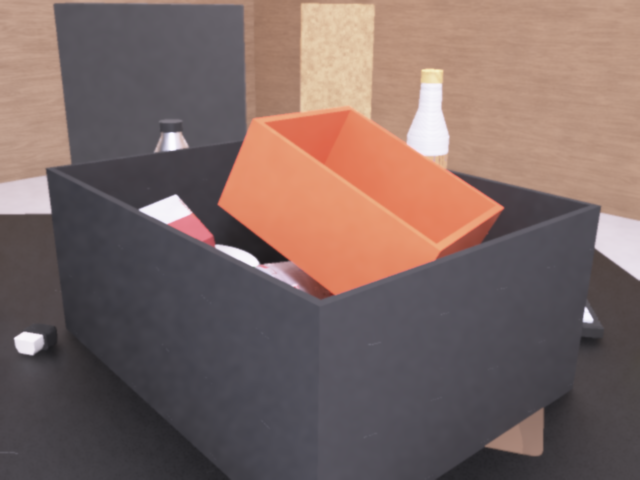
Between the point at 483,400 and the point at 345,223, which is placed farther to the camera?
the point at 483,400

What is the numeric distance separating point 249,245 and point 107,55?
117.0 centimetres

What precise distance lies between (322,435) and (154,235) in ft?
0.651

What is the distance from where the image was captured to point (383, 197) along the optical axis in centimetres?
60.0

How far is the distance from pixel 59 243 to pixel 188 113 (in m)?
1.239

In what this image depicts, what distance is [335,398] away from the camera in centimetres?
38.7

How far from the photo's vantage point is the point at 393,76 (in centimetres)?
383.0

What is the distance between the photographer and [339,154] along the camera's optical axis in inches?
24.11

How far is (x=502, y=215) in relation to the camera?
611 mm

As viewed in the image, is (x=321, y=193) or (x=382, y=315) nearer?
(x=382, y=315)

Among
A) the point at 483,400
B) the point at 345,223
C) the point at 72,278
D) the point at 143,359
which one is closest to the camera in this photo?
the point at 345,223

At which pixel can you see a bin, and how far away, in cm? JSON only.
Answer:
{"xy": [340, 213], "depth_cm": 46.3}

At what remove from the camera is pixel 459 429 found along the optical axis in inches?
19.24

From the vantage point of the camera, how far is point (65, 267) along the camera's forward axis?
25.98 inches

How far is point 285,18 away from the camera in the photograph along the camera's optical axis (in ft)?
14.134

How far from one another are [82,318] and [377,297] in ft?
1.234

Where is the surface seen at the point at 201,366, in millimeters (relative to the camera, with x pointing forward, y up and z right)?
(480, -90, -84)

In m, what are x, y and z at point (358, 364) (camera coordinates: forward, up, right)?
(0.393, -0.072, 0.022)
